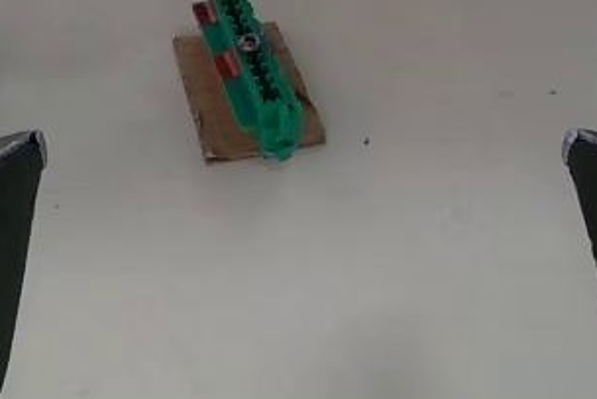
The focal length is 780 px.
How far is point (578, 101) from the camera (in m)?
0.18
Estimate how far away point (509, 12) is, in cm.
20.5
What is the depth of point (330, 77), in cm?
18.8
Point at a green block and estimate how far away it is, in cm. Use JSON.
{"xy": [268, 109], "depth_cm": 16.3}
